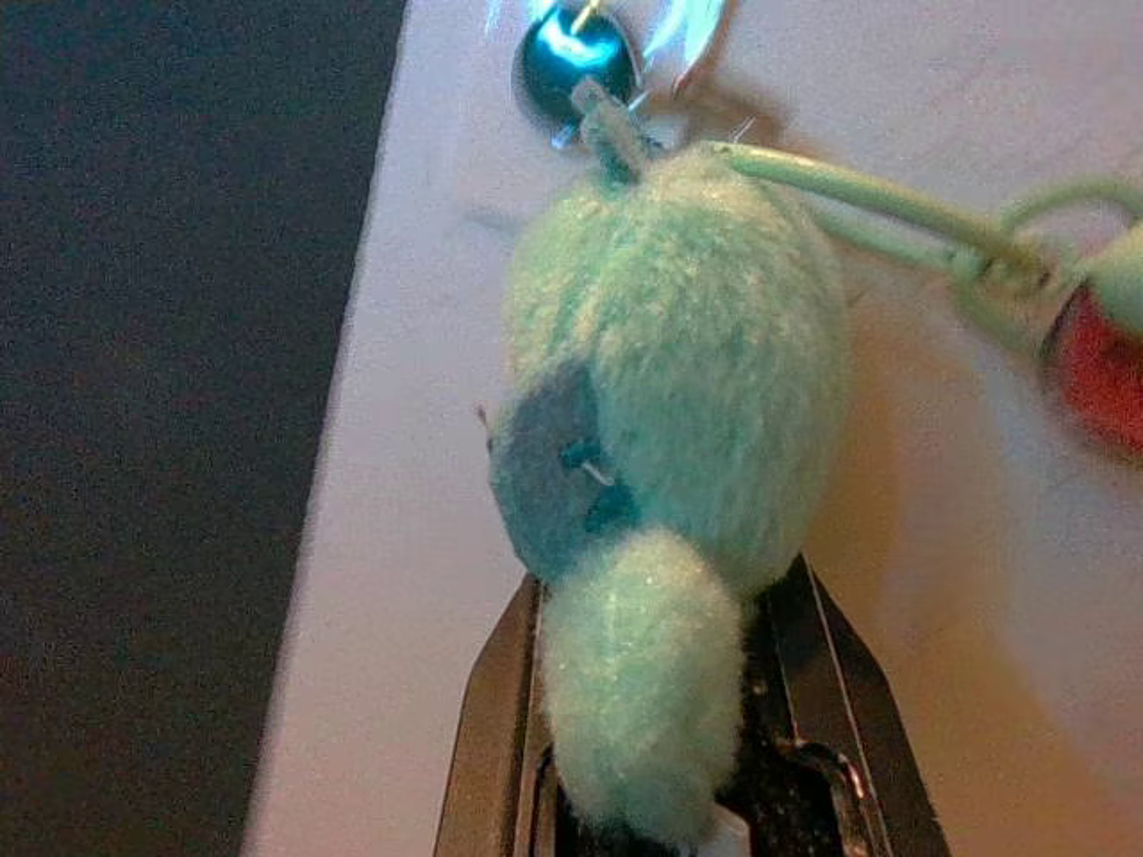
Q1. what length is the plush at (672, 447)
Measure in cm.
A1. It's 6.6cm long.

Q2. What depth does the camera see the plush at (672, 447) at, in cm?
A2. 6.9cm or so.

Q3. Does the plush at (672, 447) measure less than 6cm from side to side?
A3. yes

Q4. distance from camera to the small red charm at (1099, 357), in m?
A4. Estimated at 0.079m.

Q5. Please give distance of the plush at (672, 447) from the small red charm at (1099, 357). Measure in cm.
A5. The distance is about 5.0cm.

